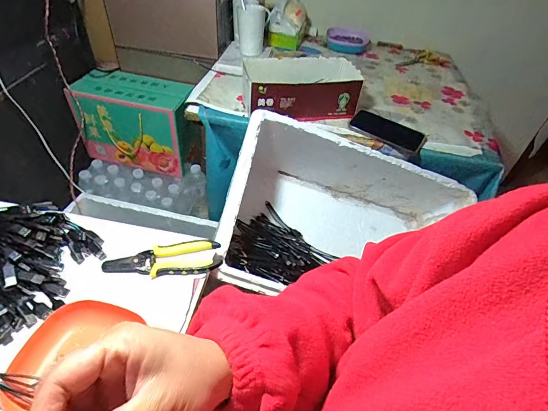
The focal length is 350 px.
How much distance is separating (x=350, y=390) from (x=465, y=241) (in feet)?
0.463

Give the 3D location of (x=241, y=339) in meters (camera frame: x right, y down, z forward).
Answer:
(-0.023, 0.098, 0.251)

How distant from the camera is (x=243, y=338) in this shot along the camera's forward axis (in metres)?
0.251

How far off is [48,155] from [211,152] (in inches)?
16.69

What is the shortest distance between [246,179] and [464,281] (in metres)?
0.447

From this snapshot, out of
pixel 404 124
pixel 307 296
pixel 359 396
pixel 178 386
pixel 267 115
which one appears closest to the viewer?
pixel 178 386

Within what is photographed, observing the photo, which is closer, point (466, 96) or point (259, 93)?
point (259, 93)

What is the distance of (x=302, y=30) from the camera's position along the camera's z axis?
1036 millimetres

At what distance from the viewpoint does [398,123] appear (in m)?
0.796

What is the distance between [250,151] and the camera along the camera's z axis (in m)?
0.649

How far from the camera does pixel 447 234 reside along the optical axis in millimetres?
246

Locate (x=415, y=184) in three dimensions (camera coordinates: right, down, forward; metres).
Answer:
(0.316, -0.047, 0.772)

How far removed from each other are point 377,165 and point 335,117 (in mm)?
155

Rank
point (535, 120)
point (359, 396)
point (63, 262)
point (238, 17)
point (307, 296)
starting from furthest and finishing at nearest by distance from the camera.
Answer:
point (535, 120) → point (238, 17) → point (63, 262) → point (307, 296) → point (359, 396)

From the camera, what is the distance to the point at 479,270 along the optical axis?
215 millimetres

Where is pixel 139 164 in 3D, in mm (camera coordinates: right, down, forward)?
(-419, -129, 1075)

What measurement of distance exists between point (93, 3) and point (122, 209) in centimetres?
55.6

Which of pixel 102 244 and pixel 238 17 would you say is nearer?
pixel 102 244

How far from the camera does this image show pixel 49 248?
20.11 inches

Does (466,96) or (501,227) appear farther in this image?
(466,96)

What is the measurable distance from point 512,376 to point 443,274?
78 mm

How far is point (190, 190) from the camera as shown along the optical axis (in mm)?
1130

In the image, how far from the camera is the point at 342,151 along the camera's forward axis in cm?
72.2
